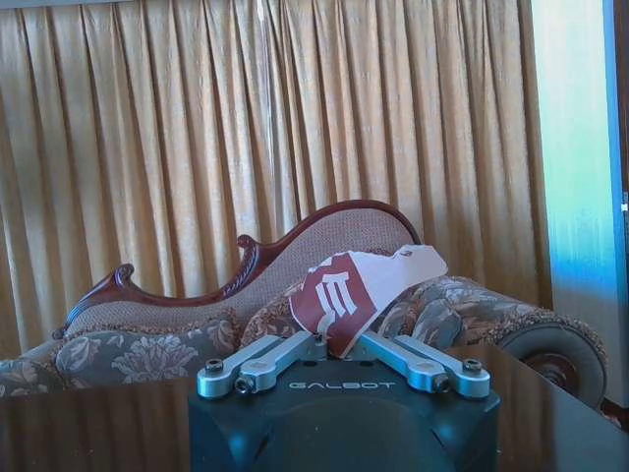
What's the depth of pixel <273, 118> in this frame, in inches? 88.3 in
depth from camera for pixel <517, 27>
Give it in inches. 91.4 in
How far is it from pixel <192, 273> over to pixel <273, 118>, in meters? 1.029 m
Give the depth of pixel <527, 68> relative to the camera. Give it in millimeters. 2318 mm
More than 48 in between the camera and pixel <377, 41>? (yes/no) Yes
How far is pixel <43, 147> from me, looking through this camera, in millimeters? 2189 mm
